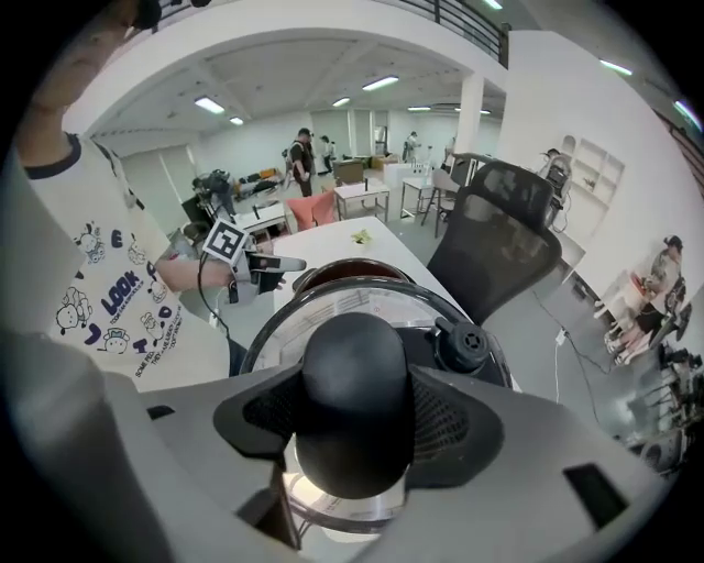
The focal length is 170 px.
pixel (407,155) range from camera:
16.9 feet.
pixel (241,154) z distance from camera:
13.5 feet.
pixel (358,208) distance from viewpoint:
8.6 feet.
